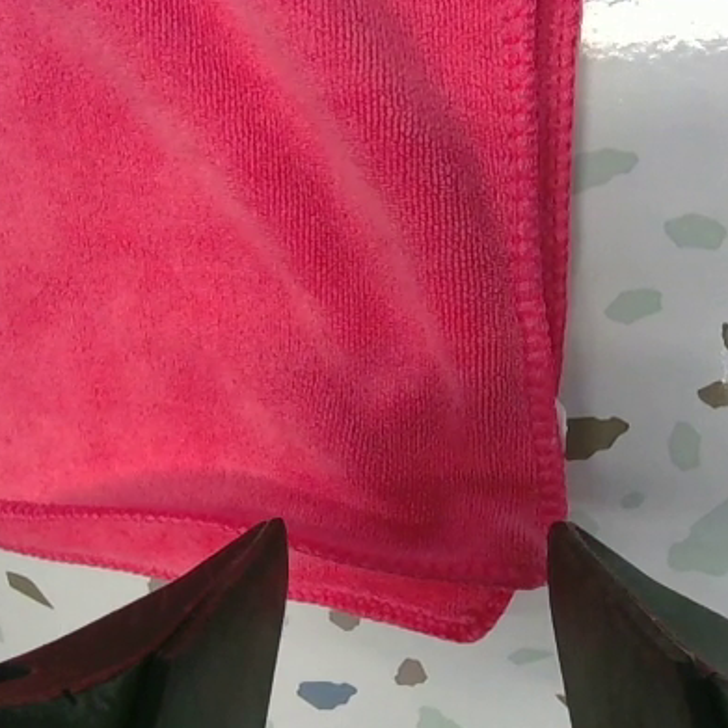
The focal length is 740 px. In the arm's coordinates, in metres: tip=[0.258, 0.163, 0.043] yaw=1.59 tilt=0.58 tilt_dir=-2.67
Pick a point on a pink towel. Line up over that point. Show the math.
Pink towel: pixel (181, 269)
Going straight down, the gripper lands at: (445, 494)
Offset right in the image: about -0.065 m
Offset up in the image: about 0.049 m
Image right, in the arm's axes = (cos(yaw), sin(yaw)) = (cos(1.59), sin(1.59)) = (-0.019, 1.000)
Image up, in the arm's axes = (-sin(yaw), cos(yaw)) = (-1.000, -0.019)
Move = offset right * image right + offset up * image up = -0.065 * (-0.019, 1.000) + 0.049 * (-1.000, -0.019) = (-0.048, -0.066) m
Target = tip + move = (0.258, 0.163) + (-0.048, -0.066) = (0.210, 0.097) m
Distance to move = sqrt((-0.048)^2 + (-0.066)^2) = 0.082 m
Lined up before moving (within 0.02 m)? 0.082 >= 0.02, so no
